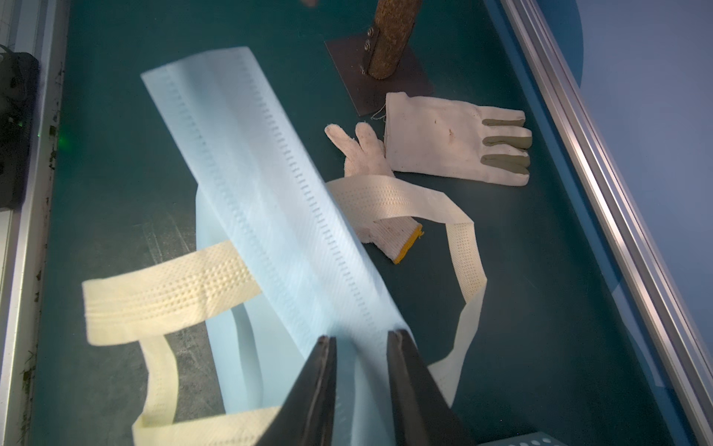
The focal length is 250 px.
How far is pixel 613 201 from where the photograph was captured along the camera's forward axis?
35.1 centimetres

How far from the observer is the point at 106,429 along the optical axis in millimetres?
253

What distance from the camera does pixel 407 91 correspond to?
1.390 feet

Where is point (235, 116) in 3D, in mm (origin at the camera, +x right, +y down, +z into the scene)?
(-41, -30, 85)

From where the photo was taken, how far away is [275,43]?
414 mm

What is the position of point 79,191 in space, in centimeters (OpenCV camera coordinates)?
(-34.1, -2.2, 30.7)

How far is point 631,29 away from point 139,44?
69.2 centimetres

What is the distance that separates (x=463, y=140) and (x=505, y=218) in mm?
133

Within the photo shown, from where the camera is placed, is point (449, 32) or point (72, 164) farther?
point (449, 32)

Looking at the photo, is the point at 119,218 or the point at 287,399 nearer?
the point at 287,399

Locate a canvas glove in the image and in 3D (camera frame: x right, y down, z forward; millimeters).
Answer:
(444, 142), at (141, -102, 398)

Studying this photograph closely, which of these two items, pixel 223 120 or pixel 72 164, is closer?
pixel 223 120

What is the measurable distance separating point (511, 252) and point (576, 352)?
15.0cm

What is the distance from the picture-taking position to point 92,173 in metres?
0.315

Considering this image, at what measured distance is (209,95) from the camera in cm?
8.3

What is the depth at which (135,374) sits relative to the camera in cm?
26.8

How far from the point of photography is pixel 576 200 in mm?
411

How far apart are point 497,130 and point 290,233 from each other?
43.6 centimetres

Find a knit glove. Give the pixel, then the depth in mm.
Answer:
[370,162], 365 mm
